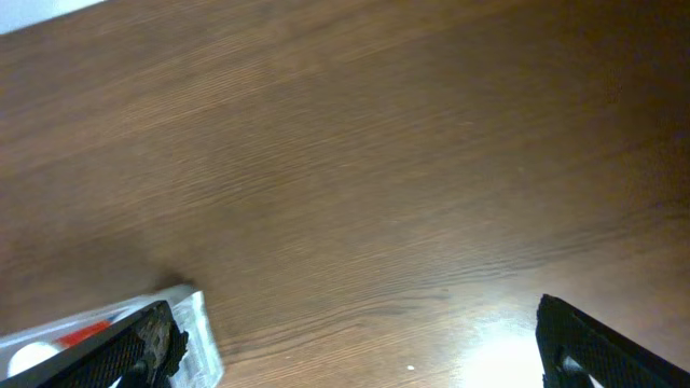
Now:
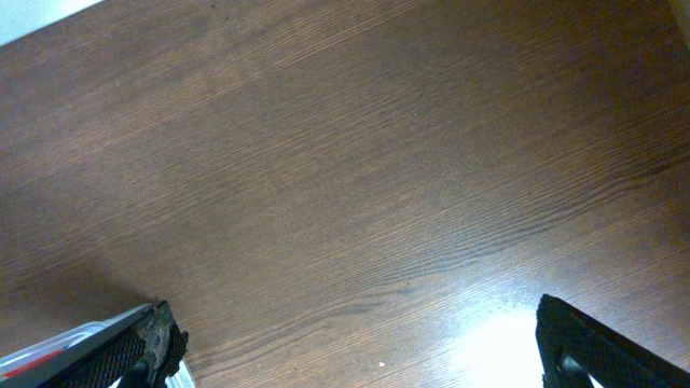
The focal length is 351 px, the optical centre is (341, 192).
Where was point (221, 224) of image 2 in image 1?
[265, 212]
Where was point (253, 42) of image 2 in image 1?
[315, 35]
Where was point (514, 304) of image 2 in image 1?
hidden
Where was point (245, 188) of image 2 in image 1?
[293, 178]
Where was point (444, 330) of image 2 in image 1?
[476, 340]
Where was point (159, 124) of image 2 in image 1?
[213, 106]
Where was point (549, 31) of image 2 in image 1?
[611, 53]
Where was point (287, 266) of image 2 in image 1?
[327, 261]
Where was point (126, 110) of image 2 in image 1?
[182, 89]
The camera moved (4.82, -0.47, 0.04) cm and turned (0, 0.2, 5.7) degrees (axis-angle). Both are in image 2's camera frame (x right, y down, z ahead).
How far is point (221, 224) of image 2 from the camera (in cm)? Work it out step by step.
Same point in image 1: (265, 212)
Lens distortion: small
With the camera's turn undone = (265, 212) rotated by (0, -0.2, -5.7) degrees = (266, 220)
Disparity in x = 266 − 221 = 45 px
Pixels from centre = 266 − 341 = -75 px
Depth = (focal length × move right − pixels from centre × move ahead) ÷ disparity = (351 × 4.82 − (-75) × 0.04) ÷ 45 = (1691.82 − (-3)) ÷ 45 = 1694.82 ÷ 45 = 37.7 cm
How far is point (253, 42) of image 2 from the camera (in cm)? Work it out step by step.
Same point in image 1: (315, 35)
Lens distortion: small
With the camera's turn undone = (315, 35) rotated by (0, -0.2, -5.7) degrees = (298, 38)
Disparity in x = 298 − 253 = 45 px
Pixels from centre = 298 − 341 = -43 px
Depth = (focal length × move right − pixels from centre × move ahead) ÷ disparity = (351 × 4.82 − (-43) × 0.04) ÷ 45 = (1691.82 − (-1.72)) ÷ 45 = 1693.54 ÷ 45 = 37.6 cm
